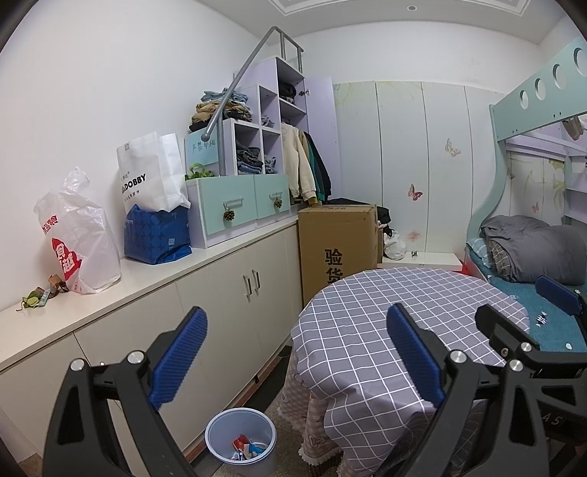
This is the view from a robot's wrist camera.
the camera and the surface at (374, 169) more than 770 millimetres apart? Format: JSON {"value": true}
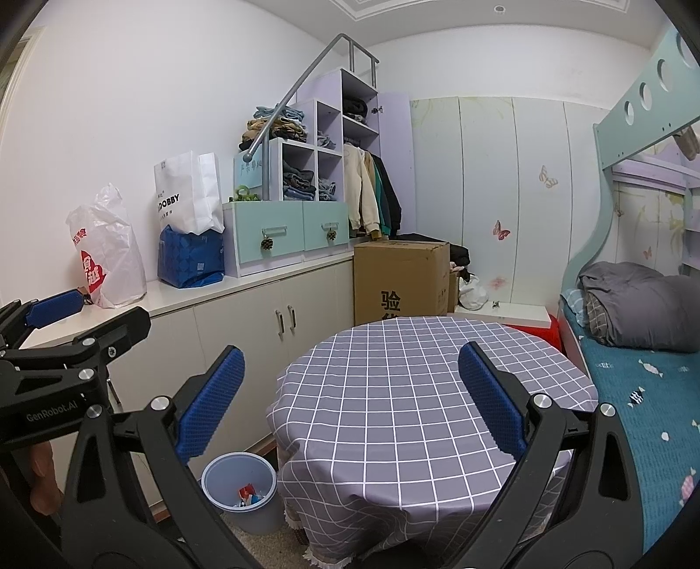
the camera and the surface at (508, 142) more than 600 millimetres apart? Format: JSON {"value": true}
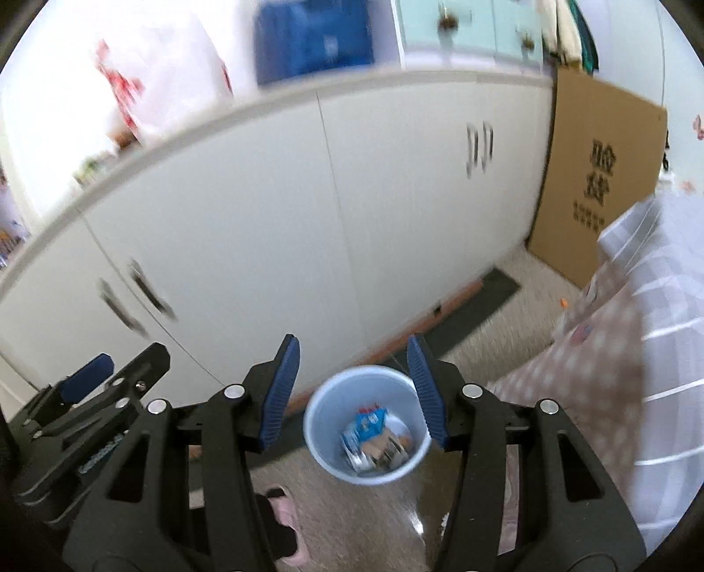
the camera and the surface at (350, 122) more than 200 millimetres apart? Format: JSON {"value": true}
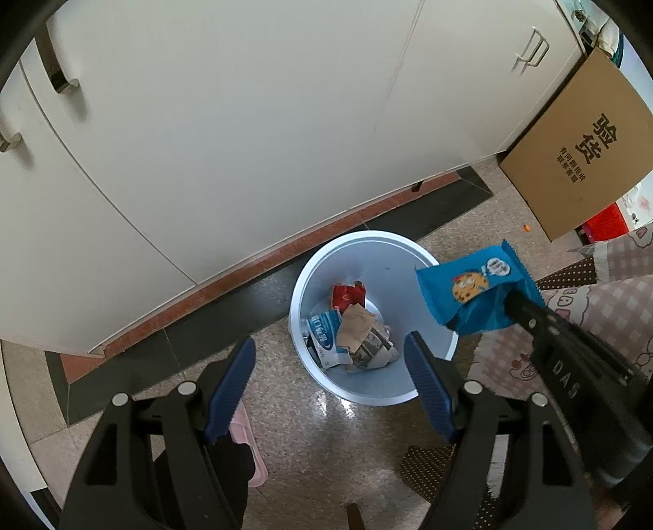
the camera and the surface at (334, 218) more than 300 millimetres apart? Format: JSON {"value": true}
